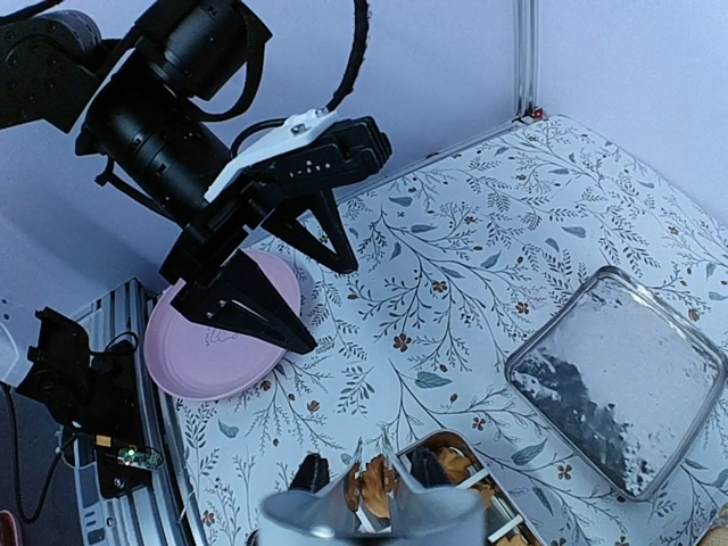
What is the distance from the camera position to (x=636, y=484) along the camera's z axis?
0.231 meters

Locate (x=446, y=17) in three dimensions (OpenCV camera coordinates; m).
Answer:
(0.118, -0.369, 0.475)

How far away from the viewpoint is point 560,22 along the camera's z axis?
470 millimetres

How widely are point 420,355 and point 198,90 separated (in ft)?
0.947

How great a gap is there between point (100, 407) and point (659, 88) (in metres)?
0.778

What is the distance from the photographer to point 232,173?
0.186 metres

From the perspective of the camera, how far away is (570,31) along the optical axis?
46.4 centimetres

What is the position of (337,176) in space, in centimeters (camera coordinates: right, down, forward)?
(-1.3, -4.3, 17.3)

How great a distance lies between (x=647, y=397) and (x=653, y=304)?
0.107 metres

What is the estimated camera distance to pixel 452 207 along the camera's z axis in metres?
0.480

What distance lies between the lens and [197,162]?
0.202m

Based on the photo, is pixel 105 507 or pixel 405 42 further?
pixel 405 42

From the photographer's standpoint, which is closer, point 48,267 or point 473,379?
point 473,379

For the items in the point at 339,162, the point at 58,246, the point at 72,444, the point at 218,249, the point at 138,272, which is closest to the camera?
the point at 339,162

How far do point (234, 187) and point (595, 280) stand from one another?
363 mm

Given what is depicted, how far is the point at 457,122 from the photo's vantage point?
0.612 meters

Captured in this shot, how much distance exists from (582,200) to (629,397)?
265 millimetres

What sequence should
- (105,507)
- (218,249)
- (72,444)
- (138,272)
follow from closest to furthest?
(218,249) → (105,507) → (72,444) → (138,272)

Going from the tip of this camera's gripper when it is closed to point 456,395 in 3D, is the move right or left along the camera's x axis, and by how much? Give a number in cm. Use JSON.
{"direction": "right", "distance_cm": 7.9}

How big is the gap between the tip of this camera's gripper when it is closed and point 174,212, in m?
0.185

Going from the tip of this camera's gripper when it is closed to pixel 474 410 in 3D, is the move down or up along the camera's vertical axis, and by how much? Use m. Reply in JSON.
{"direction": "down", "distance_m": 0.068}

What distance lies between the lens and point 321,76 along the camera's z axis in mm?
465

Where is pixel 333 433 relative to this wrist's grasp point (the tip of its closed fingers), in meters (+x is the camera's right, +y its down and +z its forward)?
(-0.030, 0.093, 0.231)

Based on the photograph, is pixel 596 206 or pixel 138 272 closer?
pixel 596 206

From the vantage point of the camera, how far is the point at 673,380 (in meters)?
0.274

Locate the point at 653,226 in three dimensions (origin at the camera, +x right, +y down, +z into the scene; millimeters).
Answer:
(361, -55, 393)

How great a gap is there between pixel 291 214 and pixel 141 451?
28.5 centimetres
